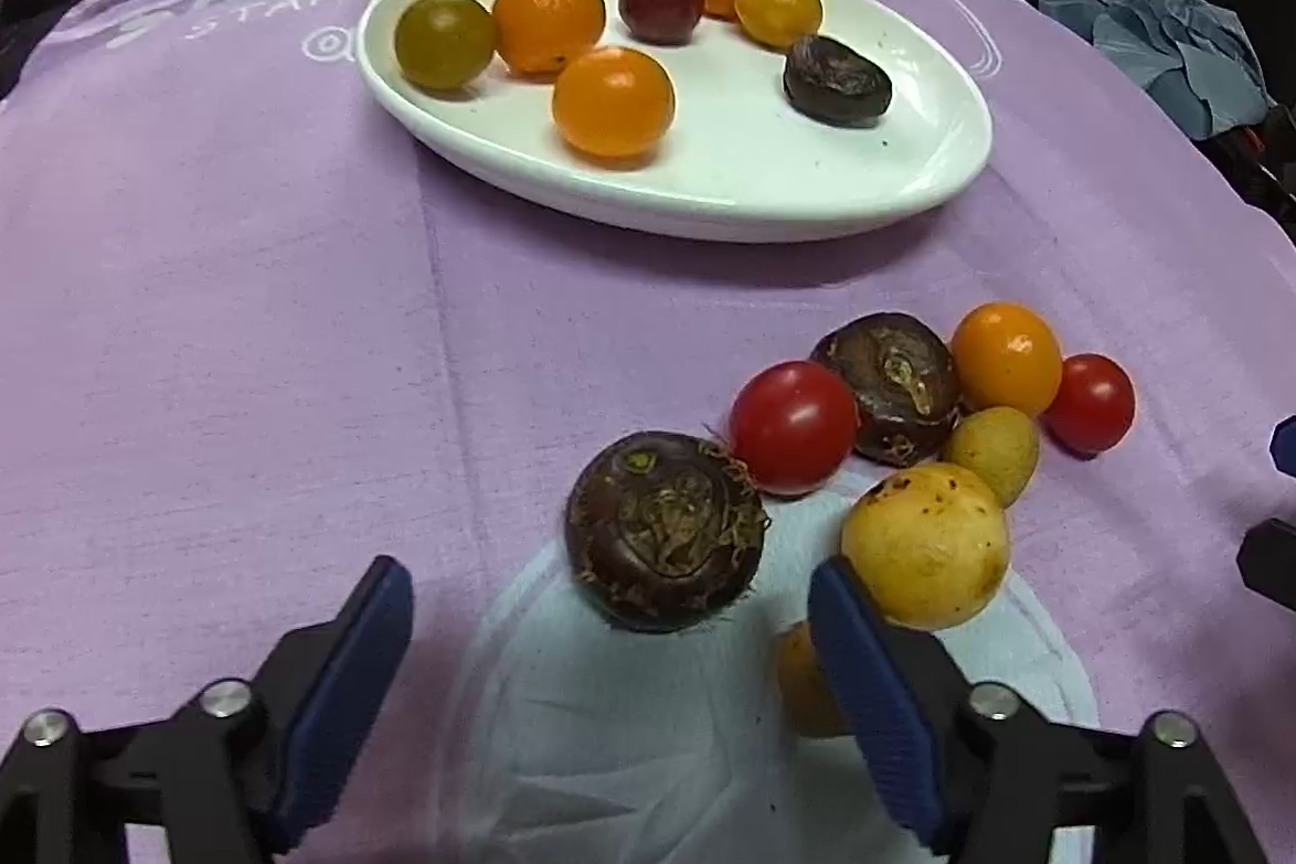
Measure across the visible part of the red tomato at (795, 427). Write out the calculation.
Real size ≈ 2.8 cm
Opposite edges: (754, 376), (832, 474)
Size in pixels = √((832 − 754)² + (474 − 376)²) = 125 px
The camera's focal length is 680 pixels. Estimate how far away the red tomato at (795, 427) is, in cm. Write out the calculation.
Distance from the camera = focal length × real size / size in pixels = 680 × 2.8 / 125 = 15.2 cm
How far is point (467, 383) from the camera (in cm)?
16.7
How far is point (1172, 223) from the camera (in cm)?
25.2
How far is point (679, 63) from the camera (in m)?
0.271
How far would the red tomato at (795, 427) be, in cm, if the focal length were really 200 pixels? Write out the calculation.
Distance from the camera = focal length × real size / size in pixels = 200 × 2.8 / 125 = 4.5 cm
